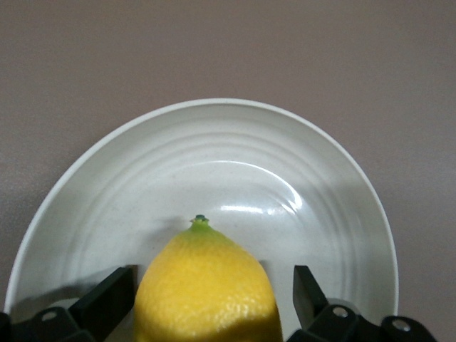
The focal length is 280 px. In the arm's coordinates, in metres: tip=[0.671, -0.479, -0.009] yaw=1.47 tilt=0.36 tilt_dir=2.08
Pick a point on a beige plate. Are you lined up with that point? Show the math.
Beige plate: at (235, 164)
Spot straight below the gripper: (212, 278)
Offset right in the image ~ 0.009 m
Offset up in the image ~ 0.066 m
Image right, in the arm's axes = (cos(yaw), sin(yaw)) = (cos(1.47), sin(1.47)) = (0.101, 0.995)
Image up, in the arm's axes = (-sin(yaw), cos(yaw)) = (-0.995, 0.101)
Move = offset right * image right + offset up * image up = 0.009 * (0.101, 0.995) + 0.066 * (-0.995, 0.101) = (-0.065, 0.016) m
Target = tip + move = (0.671, -0.479) + (-0.065, 0.016) = (0.606, -0.463) m
Distance to move = sqrt((-0.065)**2 + 0.016**2) = 0.067 m
Lined up (within 0.02 m)? 0.067 >= 0.02, so no
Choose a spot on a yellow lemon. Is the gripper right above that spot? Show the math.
Yellow lemon: at (207, 286)
Spot straight below the gripper: (212, 278)
Offset right in the image ~ -0.016 m
Offset up in the image ~ 0.013 m (measured in the arm's xy plane; from this camera angle, the point appears below the landing spot)
Image right, in the arm's axes = (cos(yaw), sin(yaw)) = (cos(1.47), sin(1.47)) = (0.101, 0.995)
Image up, in the arm's axes = (-sin(yaw), cos(yaw)) = (-0.995, 0.101)
Move = offset right * image right + offset up * image up = -0.016 * (0.101, 0.995) + 0.013 * (-0.995, 0.101) = (-0.015, -0.015) m
Target = tip + move = (0.671, -0.479) + (-0.015, -0.015) = (0.656, -0.494) m
Distance to move = sqrt((-0.015)**2 + (-0.015)**2) = 0.021 m
Lined up (within 0.02 m)? 0.021 >= 0.02, so no
